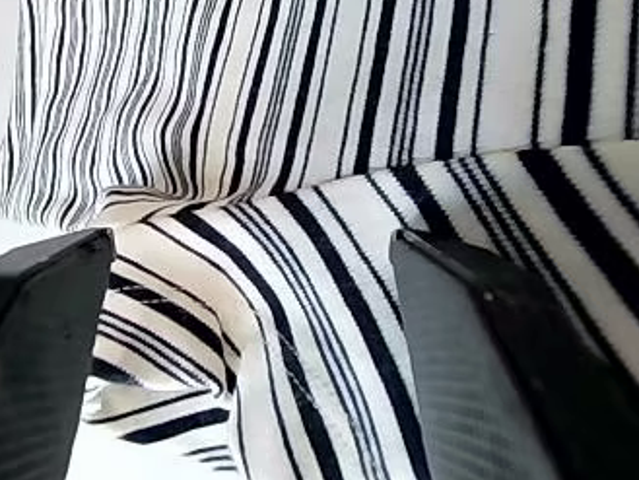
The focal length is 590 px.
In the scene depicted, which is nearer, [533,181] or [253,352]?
[533,181]

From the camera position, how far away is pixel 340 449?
0.359 ft

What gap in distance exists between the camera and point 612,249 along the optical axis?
85 mm

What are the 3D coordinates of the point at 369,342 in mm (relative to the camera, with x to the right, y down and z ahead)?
(9, 18, 106)

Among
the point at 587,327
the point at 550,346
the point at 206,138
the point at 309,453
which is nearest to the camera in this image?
the point at 550,346

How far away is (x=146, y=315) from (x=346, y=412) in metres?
0.06

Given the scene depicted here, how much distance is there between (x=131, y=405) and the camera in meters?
0.15

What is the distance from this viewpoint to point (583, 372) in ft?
0.21

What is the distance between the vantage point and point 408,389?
0.10m

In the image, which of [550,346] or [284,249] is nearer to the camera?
[550,346]

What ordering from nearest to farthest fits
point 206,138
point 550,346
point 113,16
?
point 550,346, point 206,138, point 113,16

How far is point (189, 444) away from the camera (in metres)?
0.14

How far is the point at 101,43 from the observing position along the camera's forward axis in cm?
22.2

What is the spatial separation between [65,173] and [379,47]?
0.517 ft

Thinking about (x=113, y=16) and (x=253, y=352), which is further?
(x=113, y=16)

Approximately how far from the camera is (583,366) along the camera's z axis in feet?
0.21

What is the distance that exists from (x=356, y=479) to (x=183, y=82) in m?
0.12

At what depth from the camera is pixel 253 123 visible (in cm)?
14.1

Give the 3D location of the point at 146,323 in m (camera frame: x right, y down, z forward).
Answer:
(-0.042, 0.020, 0.138)

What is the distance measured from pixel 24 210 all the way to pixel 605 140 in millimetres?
243

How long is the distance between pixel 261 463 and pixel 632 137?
88 mm

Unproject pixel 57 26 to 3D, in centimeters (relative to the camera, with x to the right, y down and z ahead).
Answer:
(-12.1, -9.9, 26.0)

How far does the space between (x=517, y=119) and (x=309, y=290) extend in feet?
0.16
